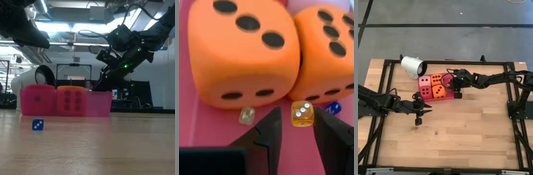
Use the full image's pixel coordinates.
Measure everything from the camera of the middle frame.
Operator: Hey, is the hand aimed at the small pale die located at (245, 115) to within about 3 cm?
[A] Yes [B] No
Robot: [B]
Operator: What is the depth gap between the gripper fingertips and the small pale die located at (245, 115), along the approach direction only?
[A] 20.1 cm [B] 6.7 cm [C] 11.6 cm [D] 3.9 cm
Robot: [D]
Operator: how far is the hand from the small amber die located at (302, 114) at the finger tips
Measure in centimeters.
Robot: 0.8 cm.
